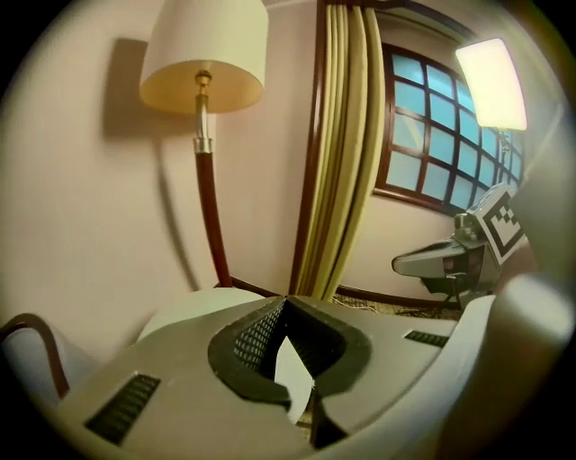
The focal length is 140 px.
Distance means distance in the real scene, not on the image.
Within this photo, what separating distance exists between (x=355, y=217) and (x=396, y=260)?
49.8 cm

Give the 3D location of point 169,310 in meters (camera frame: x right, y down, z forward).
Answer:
(-0.361, 0.260, 0.309)

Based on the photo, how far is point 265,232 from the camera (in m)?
0.83

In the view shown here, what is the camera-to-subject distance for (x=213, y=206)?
1.596ft

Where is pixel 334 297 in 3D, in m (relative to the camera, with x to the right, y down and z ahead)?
(0.439, 0.634, 1.103)

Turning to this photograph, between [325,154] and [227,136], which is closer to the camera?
[325,154]

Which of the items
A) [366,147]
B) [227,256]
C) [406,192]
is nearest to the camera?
[366,147]

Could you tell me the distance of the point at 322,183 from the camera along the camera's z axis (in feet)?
2.17

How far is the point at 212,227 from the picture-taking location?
512mm

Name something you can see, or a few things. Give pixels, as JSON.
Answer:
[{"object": "floor lamp", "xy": [204, 56]}]

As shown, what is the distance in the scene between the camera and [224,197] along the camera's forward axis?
83.9 centimetres

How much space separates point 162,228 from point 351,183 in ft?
3.05

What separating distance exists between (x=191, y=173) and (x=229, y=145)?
10.77 inches

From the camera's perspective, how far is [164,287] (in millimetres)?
569

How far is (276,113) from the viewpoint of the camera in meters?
0.56

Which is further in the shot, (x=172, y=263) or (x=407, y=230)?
(x=407, y=230)

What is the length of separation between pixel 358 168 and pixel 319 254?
538 mm

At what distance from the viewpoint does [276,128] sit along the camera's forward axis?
0.59 metres
